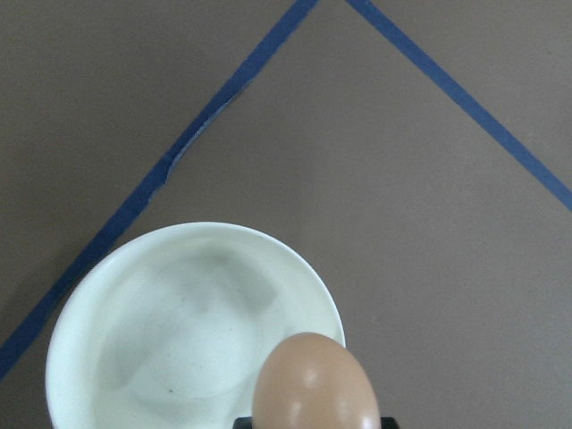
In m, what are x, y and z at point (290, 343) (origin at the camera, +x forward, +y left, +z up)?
(0.164, -0.001, -0.050)

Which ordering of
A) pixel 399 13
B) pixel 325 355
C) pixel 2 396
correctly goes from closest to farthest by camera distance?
pixel 325 355 < pixel 2 396 < pixel 399 13

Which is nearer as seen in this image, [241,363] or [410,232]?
[241,363]

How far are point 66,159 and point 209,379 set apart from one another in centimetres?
13.1

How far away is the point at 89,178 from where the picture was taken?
0.21m

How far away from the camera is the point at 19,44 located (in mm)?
202

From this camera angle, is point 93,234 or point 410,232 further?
point 410,232

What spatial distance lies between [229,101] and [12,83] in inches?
4.11

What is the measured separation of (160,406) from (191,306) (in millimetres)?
50

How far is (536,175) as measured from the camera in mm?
258

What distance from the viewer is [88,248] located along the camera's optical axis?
8.10 inches

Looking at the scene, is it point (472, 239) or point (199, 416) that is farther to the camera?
point (472, 239)

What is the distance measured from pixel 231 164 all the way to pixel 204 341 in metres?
0.09

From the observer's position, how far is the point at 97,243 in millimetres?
207

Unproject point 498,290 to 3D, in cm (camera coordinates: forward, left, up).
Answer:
(25.2, -12.9, -4.4)

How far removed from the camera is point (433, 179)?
245 mm

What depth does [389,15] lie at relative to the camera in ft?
0.79

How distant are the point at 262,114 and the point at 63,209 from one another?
11.2 cm

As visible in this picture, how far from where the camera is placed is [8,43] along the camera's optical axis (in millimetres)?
201

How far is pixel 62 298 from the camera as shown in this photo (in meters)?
0.20

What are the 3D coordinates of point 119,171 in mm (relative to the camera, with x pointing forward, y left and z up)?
(210, 84, 23)

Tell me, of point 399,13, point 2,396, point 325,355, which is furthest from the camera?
point 399,13

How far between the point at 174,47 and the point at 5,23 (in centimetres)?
8.0
